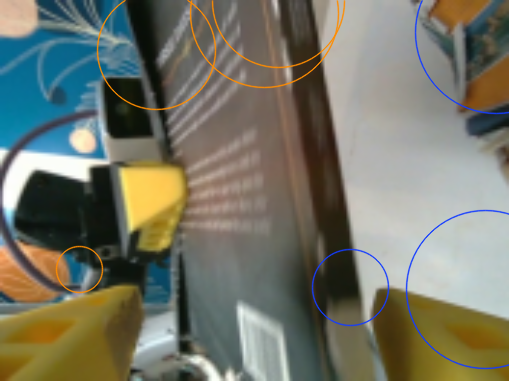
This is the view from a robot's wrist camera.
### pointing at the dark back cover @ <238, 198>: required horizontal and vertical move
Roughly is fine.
For a straight-on approach to the dark back cover @ <238, 198>, shift the end effector 1 cm left and 2 cm up.

